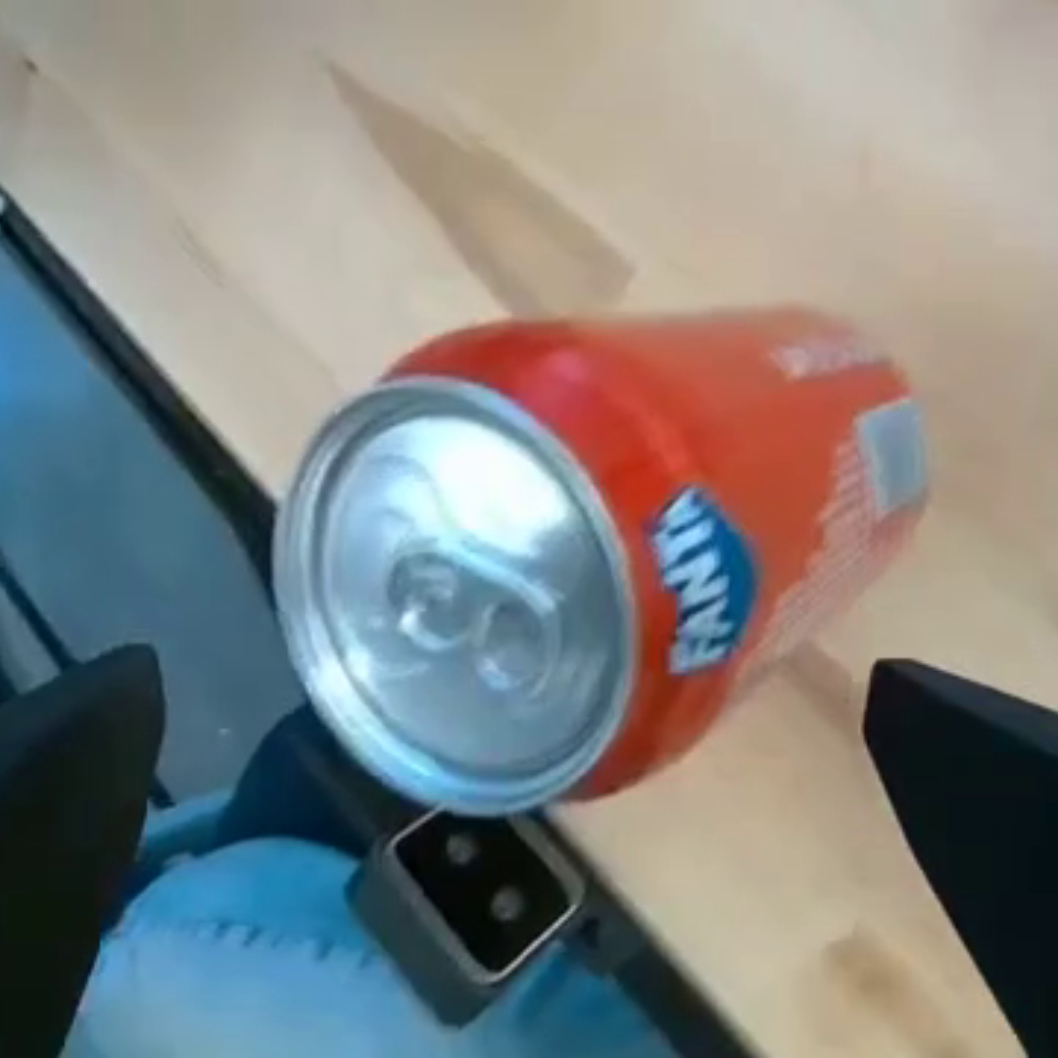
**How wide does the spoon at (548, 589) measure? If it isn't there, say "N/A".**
N/A

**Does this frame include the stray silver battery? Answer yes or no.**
No.

**Width across the orange canned beverage at (606, 545), please. If it isn't there, say "N/A".**
My estimate is 0.057 meters.

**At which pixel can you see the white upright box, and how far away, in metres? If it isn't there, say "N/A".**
N/A

